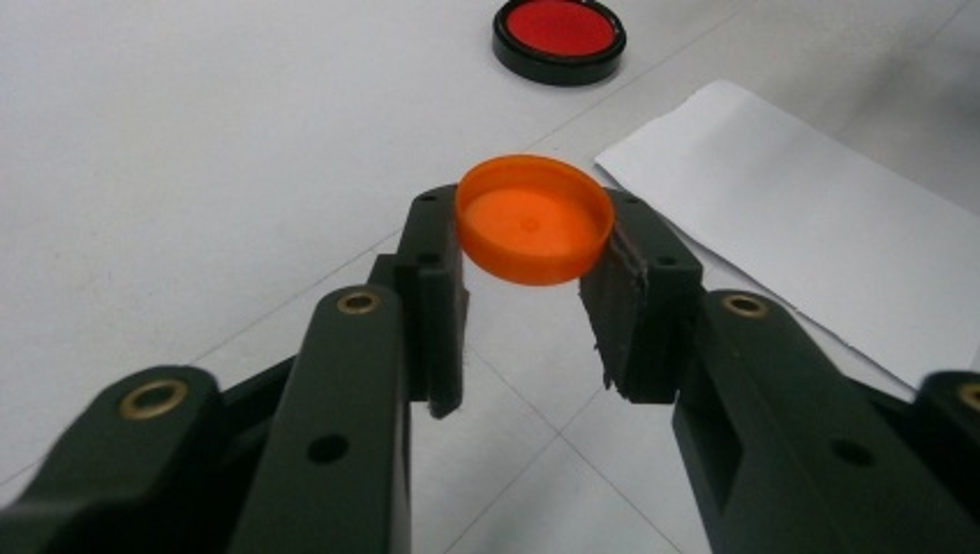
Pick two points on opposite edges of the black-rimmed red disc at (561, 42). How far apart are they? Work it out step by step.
True size: about 6.6 cm
Edge pixels: (495, 42), (625, 42)
Size in pixels = 625 - 495 = 130 px
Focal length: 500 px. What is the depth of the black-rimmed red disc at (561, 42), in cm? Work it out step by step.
Distance from the camera = focal length * true size / size in pixels = 500 * 6.6 / 130 = 25.4 cm
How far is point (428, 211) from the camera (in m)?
0.098
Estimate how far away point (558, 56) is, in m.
0.241
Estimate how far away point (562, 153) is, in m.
0.222
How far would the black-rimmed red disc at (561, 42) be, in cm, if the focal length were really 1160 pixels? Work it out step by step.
Distance from the camera = focal length * true size / size in pixels = 1160 * 6.6 / 130 = 58.9 cm
